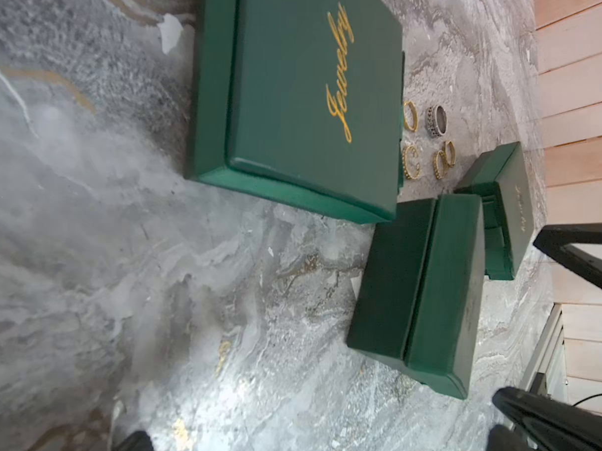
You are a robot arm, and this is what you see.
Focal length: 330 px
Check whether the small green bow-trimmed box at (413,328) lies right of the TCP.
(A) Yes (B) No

A

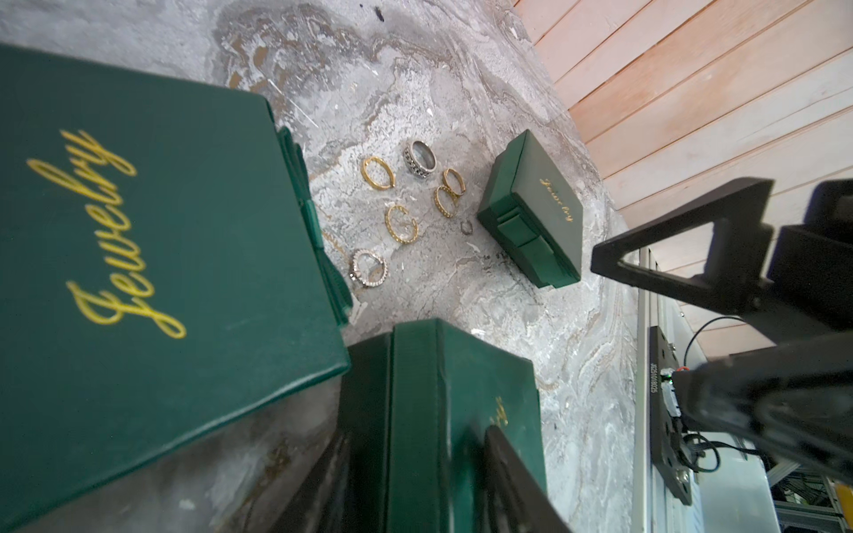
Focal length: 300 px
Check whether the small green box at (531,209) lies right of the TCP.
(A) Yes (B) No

A

